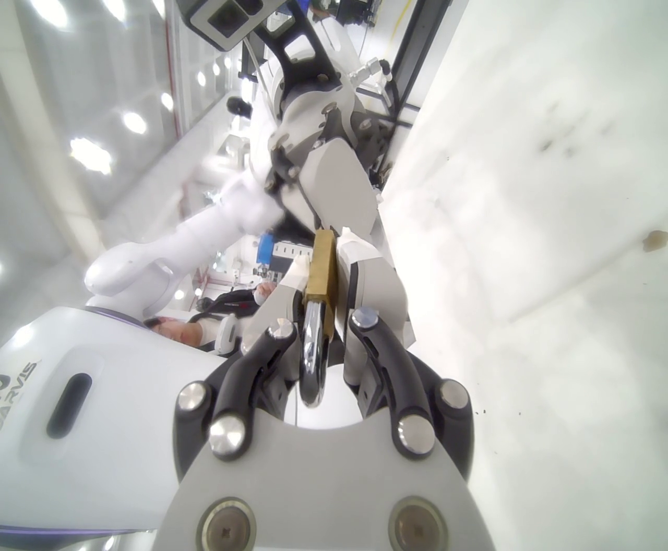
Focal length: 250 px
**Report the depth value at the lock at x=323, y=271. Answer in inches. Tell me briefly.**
Looks like 4.0 inches.

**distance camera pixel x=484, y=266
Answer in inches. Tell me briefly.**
Somewhere near 9.8 inches.

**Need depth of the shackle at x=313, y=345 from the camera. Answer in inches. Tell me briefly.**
Somewhere near 3.4 inches.

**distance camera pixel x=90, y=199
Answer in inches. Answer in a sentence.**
Pixel x=90, y=199 sits about 138.2 inches away.

